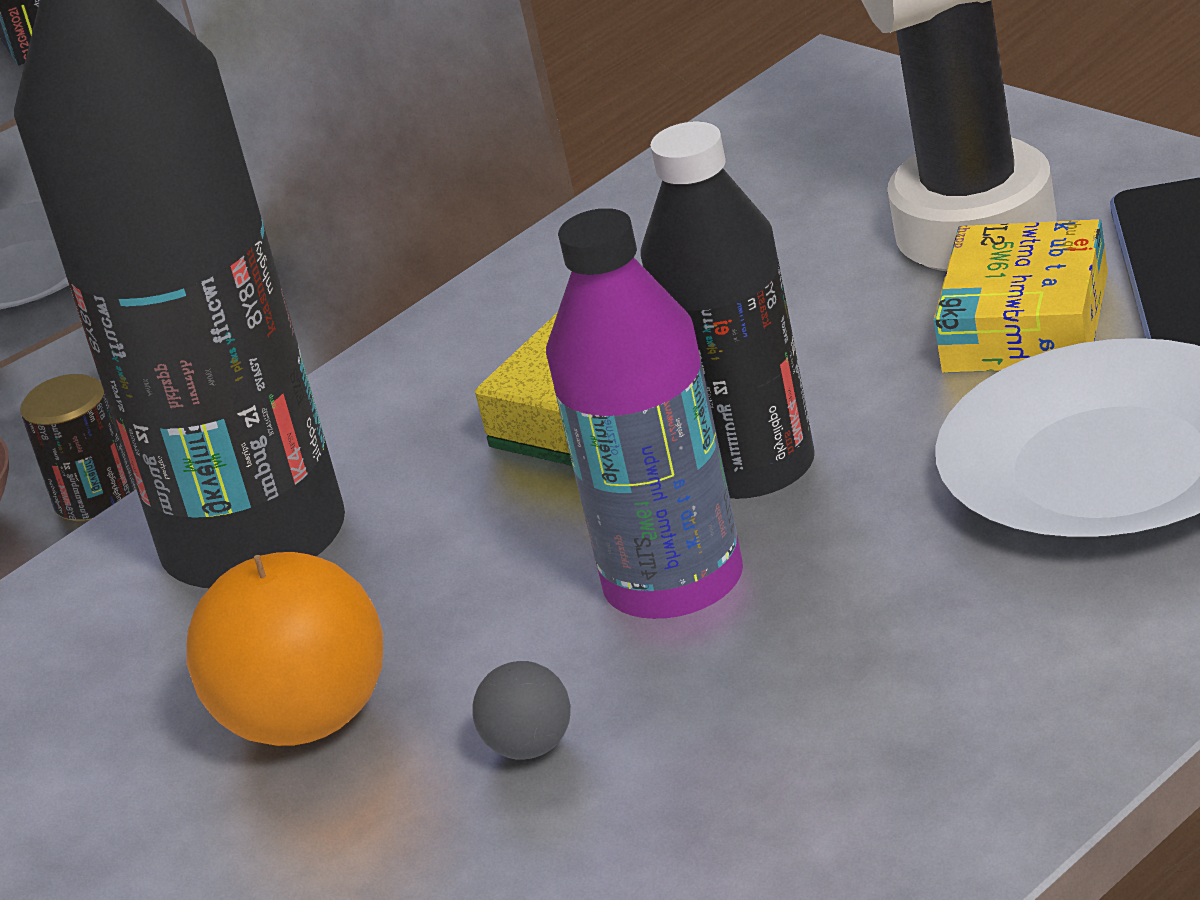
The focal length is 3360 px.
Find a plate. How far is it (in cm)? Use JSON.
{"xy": [1081, 439], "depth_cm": 147.2}
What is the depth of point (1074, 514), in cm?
142.7
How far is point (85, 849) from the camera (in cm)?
137.5
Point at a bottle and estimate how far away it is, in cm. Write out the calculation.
Position in the image: (639, 428)
Edges: (589, 210), (683, 614)
Apparent size = √((683 − 589)² + (614 − 210)²) = 415 px
Actual size ≈ 18.2 cm
Depth = focal length × actual size / apparent size = 3360 × 18.2 / 415 = 147.4 cm
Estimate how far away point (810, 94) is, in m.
1.789
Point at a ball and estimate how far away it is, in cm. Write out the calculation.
Position in the image: (521, 710)
Edges: (490, 747), (552, 672)
Apparent size = √((552 − 490)² + (747 − 672)²) = 97 px
Actual size ≈ 3.9 cm
Depth = focal length × actual size / apparent size = 3360 × 3.9 / 97 = 135.1 cm
